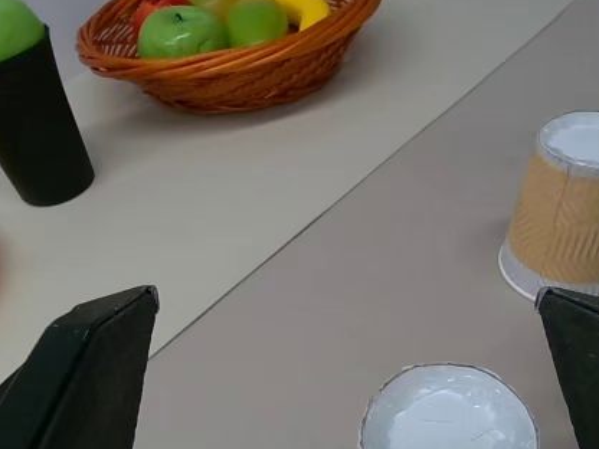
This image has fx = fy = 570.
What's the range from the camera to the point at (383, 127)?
That's 45.9 cm.

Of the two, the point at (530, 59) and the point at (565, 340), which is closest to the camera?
That would be the point at (565, 340).

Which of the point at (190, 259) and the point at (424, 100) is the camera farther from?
The farther one is the point at (424, 100).

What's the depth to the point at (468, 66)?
It's 52.1 cm away.

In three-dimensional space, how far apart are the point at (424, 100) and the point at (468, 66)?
Roughly 7.1 cm in a straight line.

